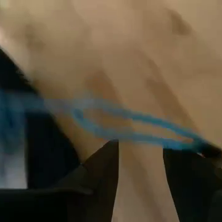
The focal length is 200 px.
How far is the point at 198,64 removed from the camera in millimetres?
162

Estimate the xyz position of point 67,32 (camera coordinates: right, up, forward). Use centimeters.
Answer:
(-5.8, 10.5, 27.4)

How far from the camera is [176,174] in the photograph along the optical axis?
3.24 inches

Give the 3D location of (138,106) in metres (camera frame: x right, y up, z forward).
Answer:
(0.025, 0.004, 0.180)

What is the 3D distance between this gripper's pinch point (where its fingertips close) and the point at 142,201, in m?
0.066

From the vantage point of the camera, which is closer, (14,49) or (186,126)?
(186,126)

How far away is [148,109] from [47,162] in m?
0.103

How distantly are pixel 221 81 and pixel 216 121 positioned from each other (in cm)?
3.2

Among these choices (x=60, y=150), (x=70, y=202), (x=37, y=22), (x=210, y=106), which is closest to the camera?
(x=70, y=202)

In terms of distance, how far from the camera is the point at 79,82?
0.755 feet

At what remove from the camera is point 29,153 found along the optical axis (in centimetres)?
18.8

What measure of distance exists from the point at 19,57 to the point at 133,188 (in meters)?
0.271

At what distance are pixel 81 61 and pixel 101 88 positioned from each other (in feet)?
0.176

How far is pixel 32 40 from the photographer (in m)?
0.316

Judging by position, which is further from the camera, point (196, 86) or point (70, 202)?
point (196, 86)

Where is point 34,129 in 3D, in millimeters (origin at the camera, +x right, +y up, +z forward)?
(-74, -19, 200)

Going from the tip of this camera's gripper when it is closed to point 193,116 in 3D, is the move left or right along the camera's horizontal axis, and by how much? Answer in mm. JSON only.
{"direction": "right", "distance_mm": 47}

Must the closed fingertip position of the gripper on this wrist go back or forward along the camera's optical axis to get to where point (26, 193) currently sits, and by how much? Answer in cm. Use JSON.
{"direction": "back", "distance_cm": 7.4}

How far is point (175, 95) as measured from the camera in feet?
0.540

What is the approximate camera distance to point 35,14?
1.111ft

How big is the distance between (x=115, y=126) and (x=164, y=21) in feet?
0.375

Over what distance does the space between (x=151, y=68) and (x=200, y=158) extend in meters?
0.124

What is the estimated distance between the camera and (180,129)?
0.153 m

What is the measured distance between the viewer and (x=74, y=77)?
9.33 inches

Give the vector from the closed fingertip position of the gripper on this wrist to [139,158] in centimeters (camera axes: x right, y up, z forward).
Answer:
(0.6, -2.0, 5.5)

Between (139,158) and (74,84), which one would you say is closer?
(139,158)

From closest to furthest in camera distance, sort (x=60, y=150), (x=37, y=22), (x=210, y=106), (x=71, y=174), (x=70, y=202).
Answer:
(x=70, y=202), (x=71, y=174), (x=210, y=106), (x=60, y=150), (x=37, y=22)
